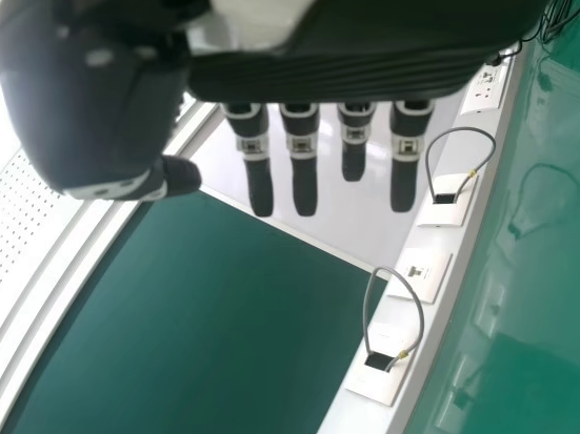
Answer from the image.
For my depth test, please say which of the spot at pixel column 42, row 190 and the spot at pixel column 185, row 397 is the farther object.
spot at pixel column 42, row 190

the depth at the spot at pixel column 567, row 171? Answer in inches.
15

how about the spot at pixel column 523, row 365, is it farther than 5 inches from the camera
yep

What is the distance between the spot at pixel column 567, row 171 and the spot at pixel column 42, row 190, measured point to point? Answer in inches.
39

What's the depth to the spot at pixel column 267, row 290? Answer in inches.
26

